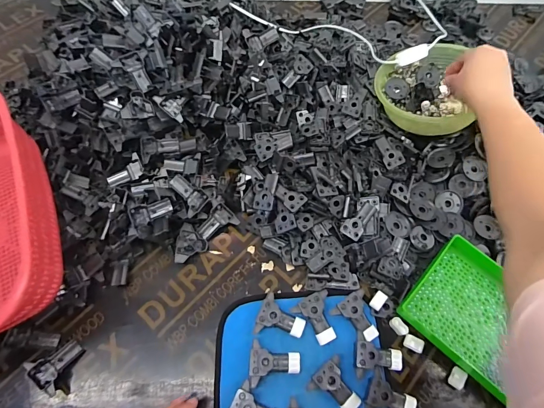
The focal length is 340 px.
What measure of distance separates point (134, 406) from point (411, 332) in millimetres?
373

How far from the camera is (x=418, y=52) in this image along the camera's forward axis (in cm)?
58.8

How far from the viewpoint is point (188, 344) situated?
466 millimetres

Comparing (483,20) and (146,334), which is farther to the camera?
(483,20)

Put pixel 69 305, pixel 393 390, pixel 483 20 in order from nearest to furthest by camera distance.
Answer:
1. pixel 393 390
2. pixel 69 305
3. pixel 483 20

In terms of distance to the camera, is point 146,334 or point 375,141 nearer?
point 146,334

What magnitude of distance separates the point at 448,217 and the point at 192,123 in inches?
18.11

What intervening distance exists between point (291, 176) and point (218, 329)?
0.258m

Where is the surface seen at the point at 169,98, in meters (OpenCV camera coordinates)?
(-0.169, -0.176, 0.588)

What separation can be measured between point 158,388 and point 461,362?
0.397 meters

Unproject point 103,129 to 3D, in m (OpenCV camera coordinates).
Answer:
(-0.266, -0.119, 0.566)

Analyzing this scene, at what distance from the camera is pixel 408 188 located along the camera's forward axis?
1.752ft

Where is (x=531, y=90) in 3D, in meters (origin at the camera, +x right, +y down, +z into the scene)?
(0.488, -0.213, 0.622)

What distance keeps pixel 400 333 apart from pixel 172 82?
20.73 inches

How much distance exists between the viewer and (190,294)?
19.56 inches

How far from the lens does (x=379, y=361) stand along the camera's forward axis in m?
0.439

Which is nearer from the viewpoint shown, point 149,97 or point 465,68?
point 465,68

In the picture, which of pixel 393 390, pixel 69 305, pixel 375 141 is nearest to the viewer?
pixel 393 390

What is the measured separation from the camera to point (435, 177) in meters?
0.549

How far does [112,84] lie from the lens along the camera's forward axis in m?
0.567

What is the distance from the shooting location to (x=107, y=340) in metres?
0.472

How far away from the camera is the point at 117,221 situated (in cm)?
51.2

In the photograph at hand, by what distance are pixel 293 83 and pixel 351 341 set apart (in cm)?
44.0
